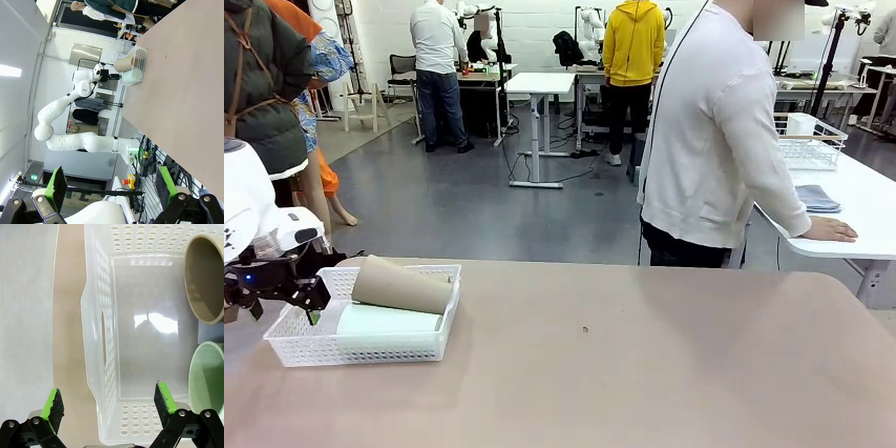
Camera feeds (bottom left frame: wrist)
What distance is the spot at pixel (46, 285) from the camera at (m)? Approx. 0.841 metres.
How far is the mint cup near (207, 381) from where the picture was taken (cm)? Approx. 17.8 centimetres.
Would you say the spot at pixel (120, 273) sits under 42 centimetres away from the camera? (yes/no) Yes.
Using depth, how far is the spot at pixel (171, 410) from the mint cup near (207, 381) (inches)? Approx. 4.5 inches.
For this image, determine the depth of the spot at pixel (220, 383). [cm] Approx. 16.8 centimetres.
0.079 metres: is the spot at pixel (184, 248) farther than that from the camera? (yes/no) Yes.
